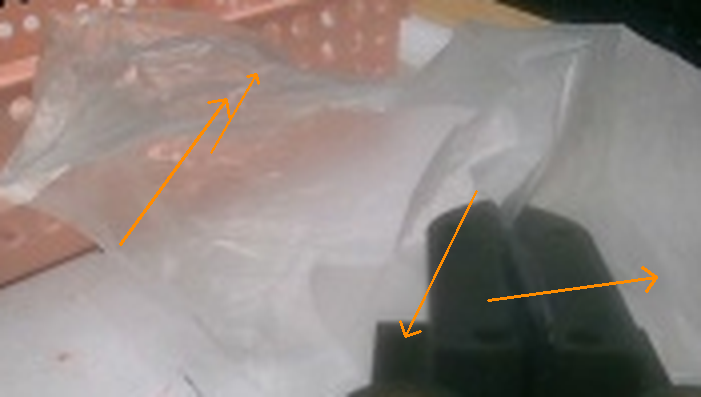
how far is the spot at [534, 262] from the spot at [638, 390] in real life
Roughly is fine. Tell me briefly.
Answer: Roughly 0.02 m in a straight line.
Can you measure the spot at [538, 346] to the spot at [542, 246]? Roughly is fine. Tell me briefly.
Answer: Best guess: 0.02 m.
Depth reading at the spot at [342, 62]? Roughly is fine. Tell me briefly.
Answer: About 0.41 m.
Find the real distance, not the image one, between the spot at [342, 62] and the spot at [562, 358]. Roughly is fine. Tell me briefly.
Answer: Straight line: 0.34 m.
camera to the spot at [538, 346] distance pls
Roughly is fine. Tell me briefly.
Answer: Somewhere near 0.08 m.
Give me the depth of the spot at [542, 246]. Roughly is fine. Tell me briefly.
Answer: The camera is 0.10 m from the spot at [542, 246].
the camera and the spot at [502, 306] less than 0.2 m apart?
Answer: Yes
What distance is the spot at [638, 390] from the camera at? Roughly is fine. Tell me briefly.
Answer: Around 0.07 m.
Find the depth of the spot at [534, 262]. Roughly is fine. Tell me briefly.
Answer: 0.09 m.
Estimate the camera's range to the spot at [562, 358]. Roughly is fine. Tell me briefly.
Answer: The camera is 0.08 m from the spot at [562, 358].
